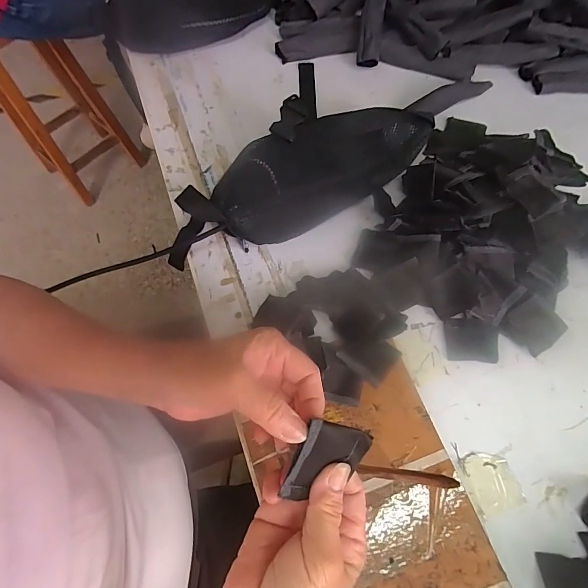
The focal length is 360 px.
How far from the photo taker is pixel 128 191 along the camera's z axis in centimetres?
145.4

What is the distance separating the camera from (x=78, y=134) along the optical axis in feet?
5.502

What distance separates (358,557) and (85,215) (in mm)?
1597

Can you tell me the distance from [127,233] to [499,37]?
4.192 ft

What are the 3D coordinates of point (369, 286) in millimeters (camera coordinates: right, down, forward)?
(88, -9, 424)

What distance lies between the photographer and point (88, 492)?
0.846 ft

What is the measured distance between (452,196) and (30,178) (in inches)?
69.98

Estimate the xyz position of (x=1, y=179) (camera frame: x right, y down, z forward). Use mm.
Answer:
(-1259, -493, 1566)

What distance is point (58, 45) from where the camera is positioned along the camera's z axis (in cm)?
107.3

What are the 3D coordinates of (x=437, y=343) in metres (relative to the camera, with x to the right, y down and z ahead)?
(0.158, 0.055, 0.401)

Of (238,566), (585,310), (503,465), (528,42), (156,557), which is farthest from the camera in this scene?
(528,42)

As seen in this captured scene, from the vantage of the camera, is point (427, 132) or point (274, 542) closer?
point (274, 542)

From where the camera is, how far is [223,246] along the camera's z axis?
0.454 meters

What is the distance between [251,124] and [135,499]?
49.0 cm

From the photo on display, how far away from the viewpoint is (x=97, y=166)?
1.607 meters

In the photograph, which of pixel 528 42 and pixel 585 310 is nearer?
pixel 585 310

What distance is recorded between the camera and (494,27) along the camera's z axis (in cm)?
55.5

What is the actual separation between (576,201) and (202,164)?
1.626 ft

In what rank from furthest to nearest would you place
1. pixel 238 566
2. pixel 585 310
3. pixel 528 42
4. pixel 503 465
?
pixel 528 42
pixel 585 310
pixel 503 465
pixel 238 566

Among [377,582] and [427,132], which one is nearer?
[377,582]

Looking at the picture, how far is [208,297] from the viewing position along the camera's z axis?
0.434 meters

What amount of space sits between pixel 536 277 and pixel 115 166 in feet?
5.496

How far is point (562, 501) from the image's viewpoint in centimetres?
34.3
